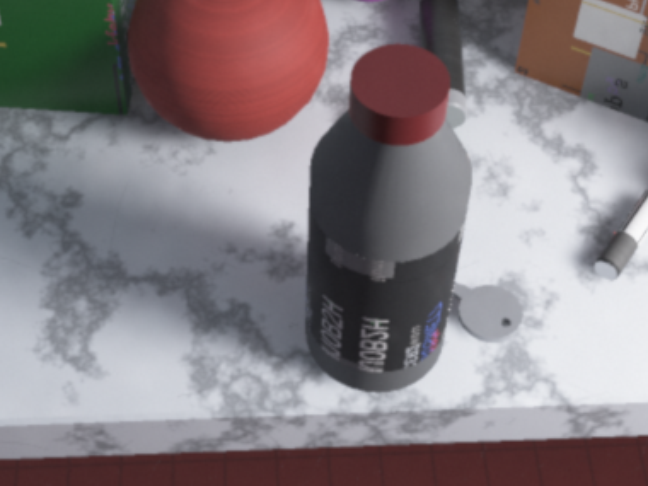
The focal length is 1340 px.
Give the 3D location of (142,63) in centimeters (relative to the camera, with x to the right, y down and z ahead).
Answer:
(-7.2, -7.1, 52.8)

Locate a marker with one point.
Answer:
(445, 40)

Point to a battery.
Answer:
(630, 234)

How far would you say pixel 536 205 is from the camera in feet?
1.815

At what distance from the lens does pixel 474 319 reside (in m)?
0.516

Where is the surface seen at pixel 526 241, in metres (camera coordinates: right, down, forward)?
(0.081, -0.001, 0.543)

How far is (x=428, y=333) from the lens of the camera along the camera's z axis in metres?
0.478

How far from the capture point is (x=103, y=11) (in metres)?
0.525

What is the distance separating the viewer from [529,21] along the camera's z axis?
0.568 m

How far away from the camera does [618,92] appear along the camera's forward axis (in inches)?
22.65

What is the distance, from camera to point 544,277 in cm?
53.3

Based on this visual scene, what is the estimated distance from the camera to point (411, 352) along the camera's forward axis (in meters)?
0.482
